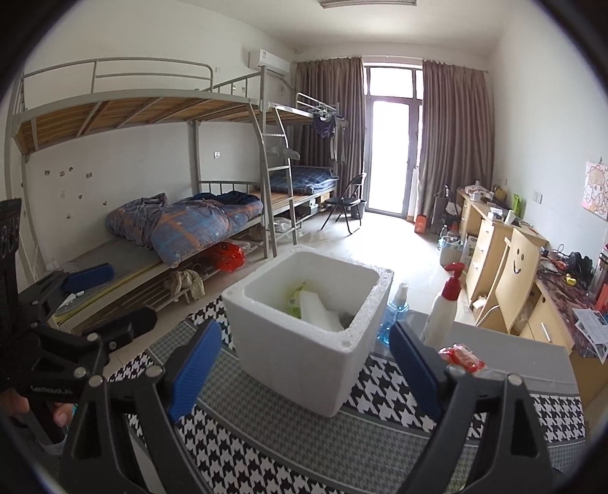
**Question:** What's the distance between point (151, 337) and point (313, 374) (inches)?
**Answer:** Around 58.4 in, point to point.

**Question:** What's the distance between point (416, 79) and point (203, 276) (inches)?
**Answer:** Around 153.3 in, point to point.

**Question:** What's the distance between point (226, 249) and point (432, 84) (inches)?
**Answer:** Around 139.8 in, point to point.

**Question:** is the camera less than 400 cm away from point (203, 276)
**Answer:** Yes.

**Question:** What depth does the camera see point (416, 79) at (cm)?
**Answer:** Approximately 246.5 cm.

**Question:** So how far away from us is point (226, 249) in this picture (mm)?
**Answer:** 1875 mm or so.

